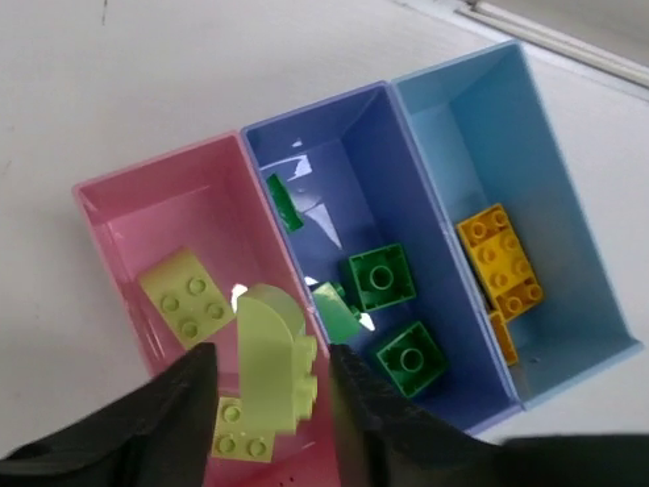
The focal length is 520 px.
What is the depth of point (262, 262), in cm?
27.2
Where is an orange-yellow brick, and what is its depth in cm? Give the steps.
Pixel: (489, 238)
Edges: (478, 214), (523, 310)
Span in the image = sqrt((523 - 478)^2 + (310 - 214)^2) = 106 px
True span: about 6.1 cm
Distance from the camera = focal length * true span / span in the image = 520 * 6.1 / 106 = 29.9 cm
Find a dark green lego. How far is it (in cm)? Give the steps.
Pixel: (410, 357)
Edges: (396, 337), (430, 382)
Span in the image = sqrt((430 - 396)^2 + (382 - 337)^2) = 56 px
True span: about 3.1 cm
Distance from the camera = focal length * true span / span in the image = 520 * 3.1 / 56 = 28.8 cm
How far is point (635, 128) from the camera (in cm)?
34.7
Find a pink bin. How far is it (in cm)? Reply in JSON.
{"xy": [196, 199], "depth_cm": 28.3}
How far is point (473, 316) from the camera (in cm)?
24.1
